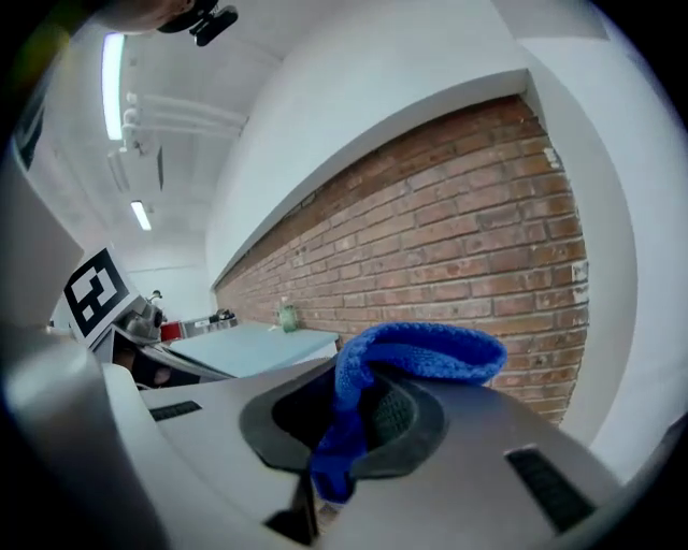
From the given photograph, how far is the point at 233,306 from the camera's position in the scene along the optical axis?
216.7 centimetres

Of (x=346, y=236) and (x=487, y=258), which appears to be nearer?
(x=487, y=258)

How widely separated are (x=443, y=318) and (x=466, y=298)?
95mm

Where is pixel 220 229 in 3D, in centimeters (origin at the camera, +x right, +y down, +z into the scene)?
(-166.4, -62.6, 180.2)

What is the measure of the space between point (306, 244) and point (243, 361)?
0.638 m

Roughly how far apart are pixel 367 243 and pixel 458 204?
343mm

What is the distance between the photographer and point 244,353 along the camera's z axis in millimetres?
631

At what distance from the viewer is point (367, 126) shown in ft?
1.314

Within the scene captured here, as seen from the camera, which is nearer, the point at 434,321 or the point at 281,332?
the point at 434,321

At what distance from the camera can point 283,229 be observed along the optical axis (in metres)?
1.015

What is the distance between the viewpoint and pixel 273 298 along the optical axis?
1192 millimetres

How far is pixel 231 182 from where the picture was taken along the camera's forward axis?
1.419m

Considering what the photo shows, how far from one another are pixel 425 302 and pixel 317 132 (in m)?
0.777

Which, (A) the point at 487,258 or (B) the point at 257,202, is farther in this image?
(B) the point at 257,202

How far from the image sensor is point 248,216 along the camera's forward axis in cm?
106.0

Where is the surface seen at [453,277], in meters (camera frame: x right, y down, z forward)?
(0.320, 0.004, 0.436)

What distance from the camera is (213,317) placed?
6.476 feet
